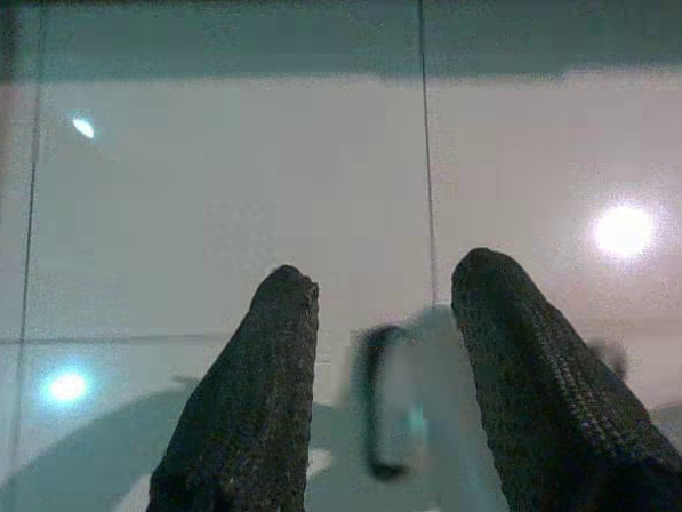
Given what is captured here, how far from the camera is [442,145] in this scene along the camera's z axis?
658 millimetres

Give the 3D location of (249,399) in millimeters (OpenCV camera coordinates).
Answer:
(-13, 20, 65)

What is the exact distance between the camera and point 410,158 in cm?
65.5

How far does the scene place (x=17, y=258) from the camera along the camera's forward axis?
63.9 cm

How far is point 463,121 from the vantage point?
26.22 inches

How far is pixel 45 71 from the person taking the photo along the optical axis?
2.230 feet

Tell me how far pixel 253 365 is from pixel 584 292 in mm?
664

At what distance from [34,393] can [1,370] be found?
0.054 metres

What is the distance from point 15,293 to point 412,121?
0.598 m

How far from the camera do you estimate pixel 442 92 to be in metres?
0.671

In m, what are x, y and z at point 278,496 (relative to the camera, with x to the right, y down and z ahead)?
(-0.009, 0.034, 0.065)

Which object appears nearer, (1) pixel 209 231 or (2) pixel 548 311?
(2) pixel 548 311

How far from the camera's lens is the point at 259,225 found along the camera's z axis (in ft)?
2.106

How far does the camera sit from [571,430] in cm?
6.0

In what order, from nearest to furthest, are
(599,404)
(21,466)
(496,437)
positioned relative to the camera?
(599,404)
(496,437)
(21,466)

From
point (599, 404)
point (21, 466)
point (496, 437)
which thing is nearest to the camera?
point (599, 404)

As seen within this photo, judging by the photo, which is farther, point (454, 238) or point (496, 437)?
point (454, 238)

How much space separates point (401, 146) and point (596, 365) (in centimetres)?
61.7

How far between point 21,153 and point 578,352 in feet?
2.573

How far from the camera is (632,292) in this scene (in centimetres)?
63.6

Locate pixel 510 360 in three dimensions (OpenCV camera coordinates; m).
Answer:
(0.028, 0.017, 0.075)

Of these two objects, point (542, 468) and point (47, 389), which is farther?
point (47, 389)

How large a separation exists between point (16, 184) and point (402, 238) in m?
0.545
